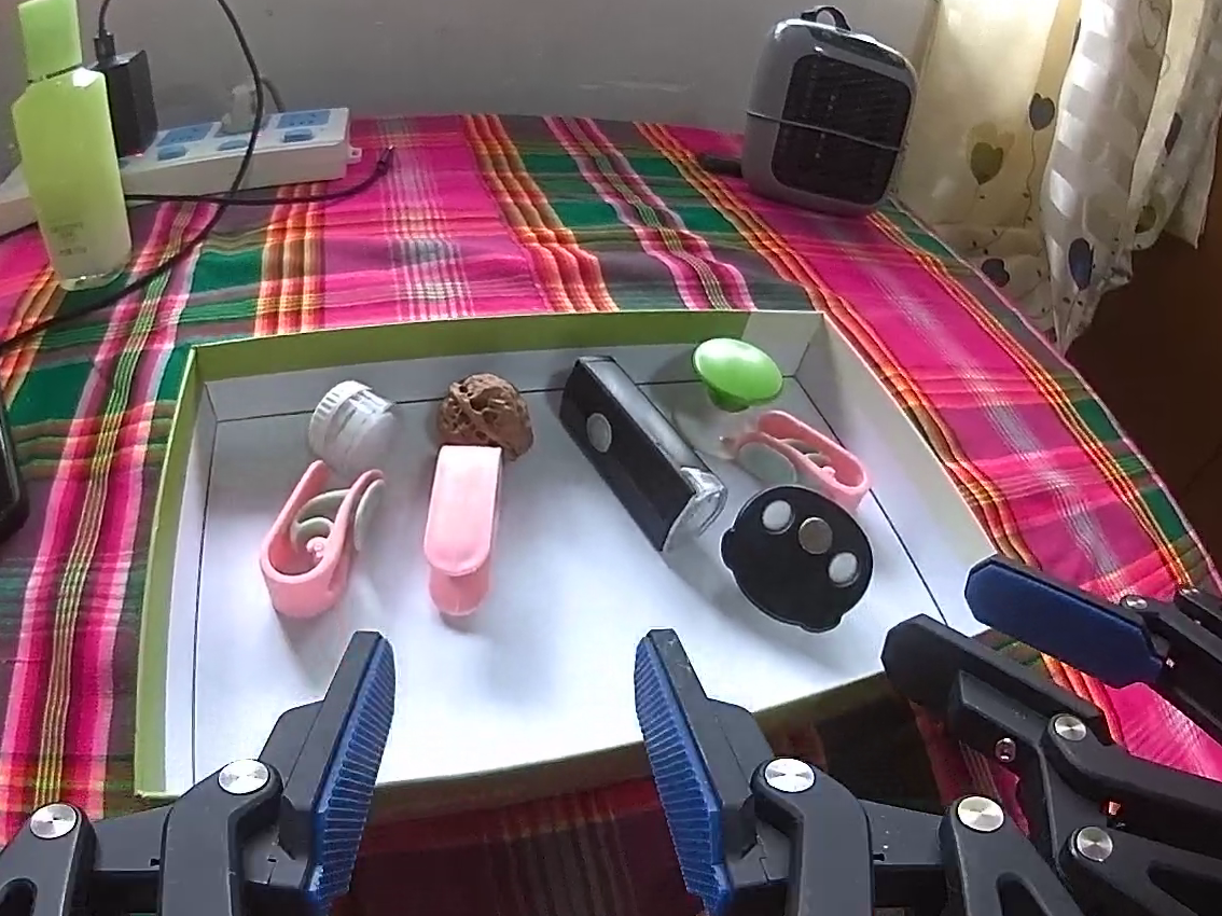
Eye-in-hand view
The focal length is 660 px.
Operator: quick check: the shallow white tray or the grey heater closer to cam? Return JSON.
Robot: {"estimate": "shallow white tray"}
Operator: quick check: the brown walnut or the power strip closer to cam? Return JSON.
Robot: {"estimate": "brown walnut"}
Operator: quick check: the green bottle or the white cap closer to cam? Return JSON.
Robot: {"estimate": "white cap"}
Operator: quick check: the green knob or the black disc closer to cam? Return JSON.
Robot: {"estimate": "black disc"}
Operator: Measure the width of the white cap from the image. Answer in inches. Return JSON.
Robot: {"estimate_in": 1.0}
